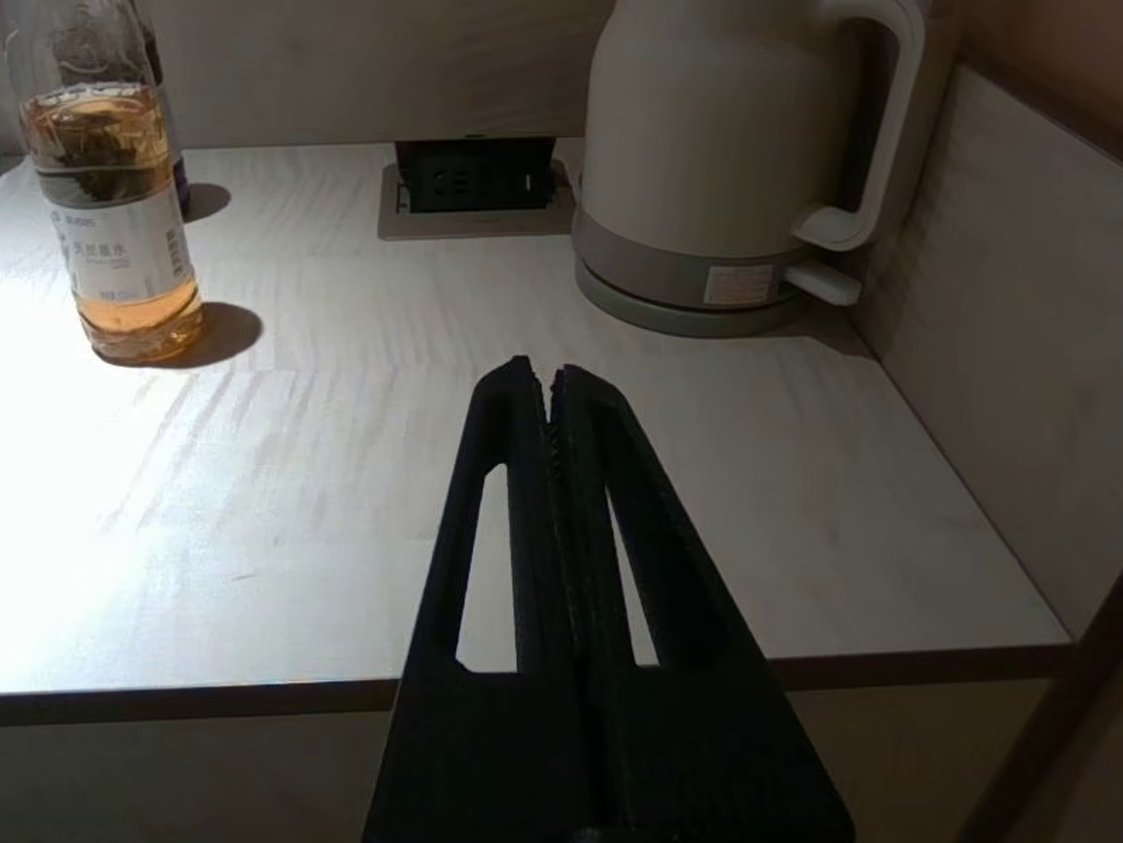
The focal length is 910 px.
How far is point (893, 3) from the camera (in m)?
0.379
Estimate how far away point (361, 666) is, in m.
0.329
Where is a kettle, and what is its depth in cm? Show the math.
Position in the image: (712, 228)
Edge pixels: (589, 103), (922, 165)
Size in the image = √((922 - 589)² + (165 - 103)²) = 339 px
Real size ≈ 16.8 cm
Depth = focal length · real size / size in the image = 910 · 16.8 / 339 = 45.1 cm
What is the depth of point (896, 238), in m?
0.444
